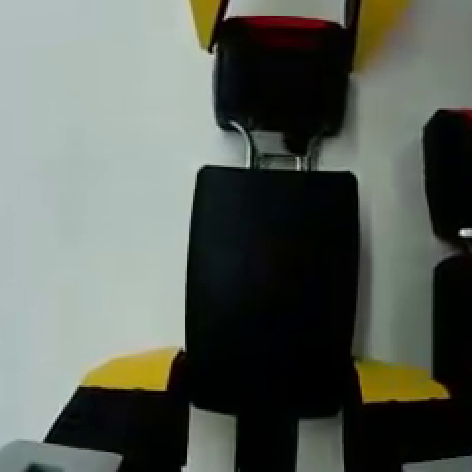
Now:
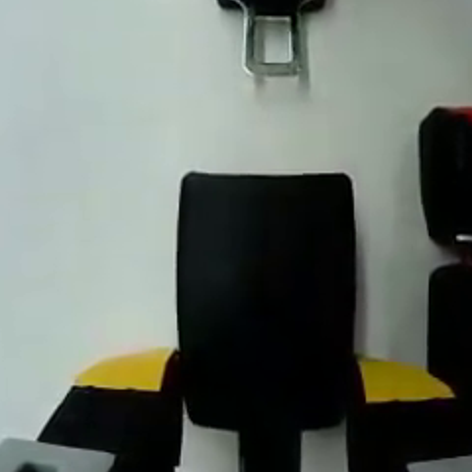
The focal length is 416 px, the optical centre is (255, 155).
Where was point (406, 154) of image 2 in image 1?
[411, 154]
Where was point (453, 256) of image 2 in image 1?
[456, 249]
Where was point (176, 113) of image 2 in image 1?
[187, 117]
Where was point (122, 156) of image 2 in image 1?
[136, 158]
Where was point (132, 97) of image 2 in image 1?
[146, 103]
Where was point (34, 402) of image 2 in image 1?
[40, 396]
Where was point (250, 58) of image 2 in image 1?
moved
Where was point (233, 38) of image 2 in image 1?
hidden
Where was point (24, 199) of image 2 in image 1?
[39, 198]
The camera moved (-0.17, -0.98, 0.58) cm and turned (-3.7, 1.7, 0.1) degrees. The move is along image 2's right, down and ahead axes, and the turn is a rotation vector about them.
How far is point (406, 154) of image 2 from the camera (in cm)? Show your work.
Same point in image 1: (411, 154)
Lens distortion: too large to triangulate
Depth by eye ≈ 15.4 cm
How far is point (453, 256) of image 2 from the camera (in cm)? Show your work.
Same point in image 1: (456, 249)
Lens distortion: too large to triangulate
Depth by eye ≈ 13.8 cm
